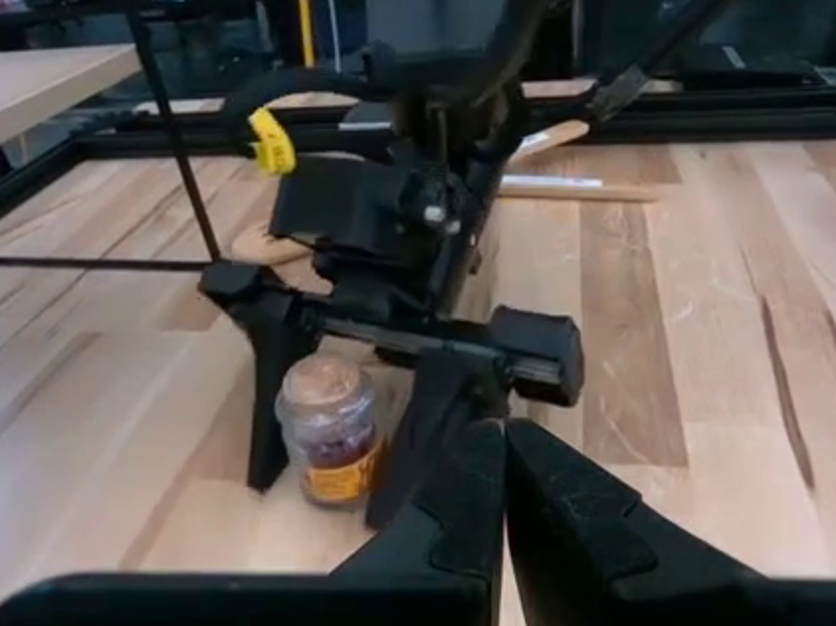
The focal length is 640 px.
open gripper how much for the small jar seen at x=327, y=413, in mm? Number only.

37

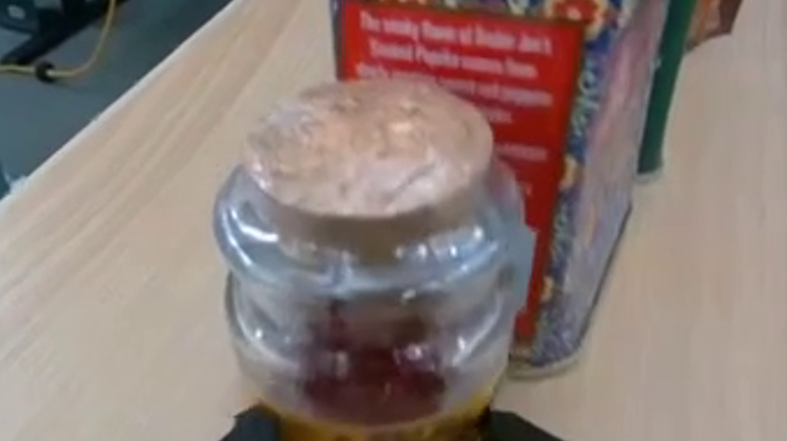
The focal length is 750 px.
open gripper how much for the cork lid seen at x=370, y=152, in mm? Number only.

29

